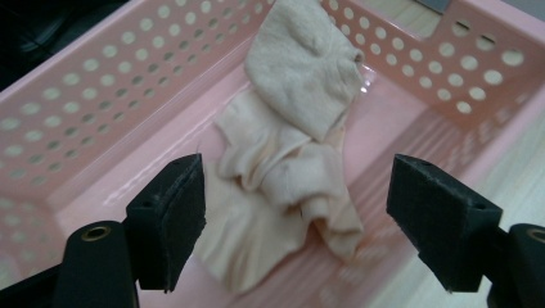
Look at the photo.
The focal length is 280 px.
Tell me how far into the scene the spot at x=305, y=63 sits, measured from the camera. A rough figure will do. 19 cm.
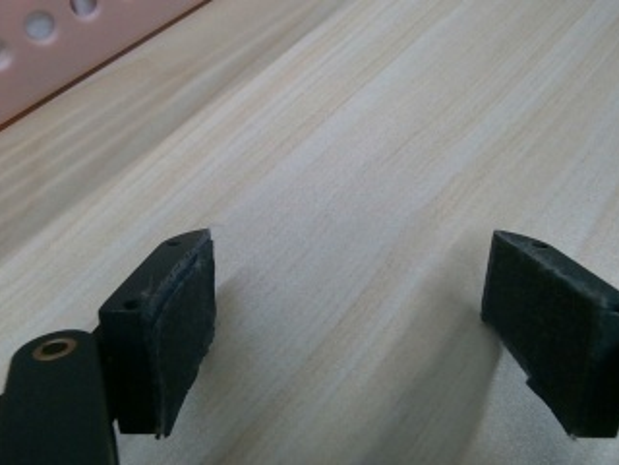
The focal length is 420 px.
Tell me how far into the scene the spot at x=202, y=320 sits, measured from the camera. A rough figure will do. 8 cm.
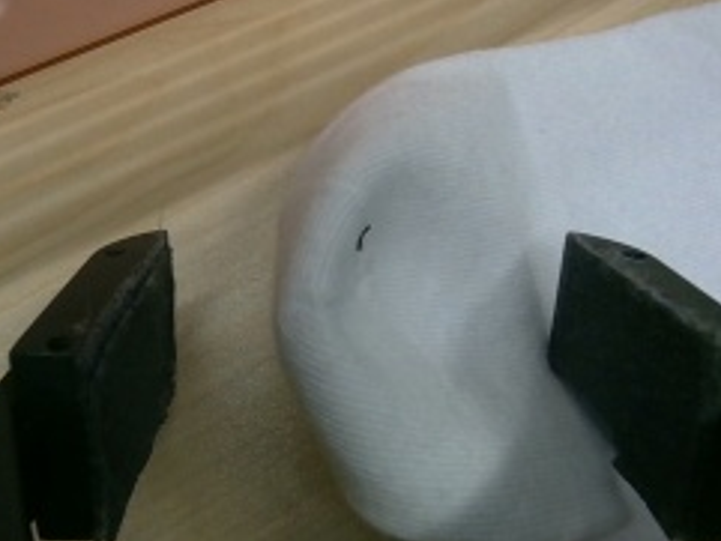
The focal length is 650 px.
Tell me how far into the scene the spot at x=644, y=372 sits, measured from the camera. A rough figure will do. 8 cm.
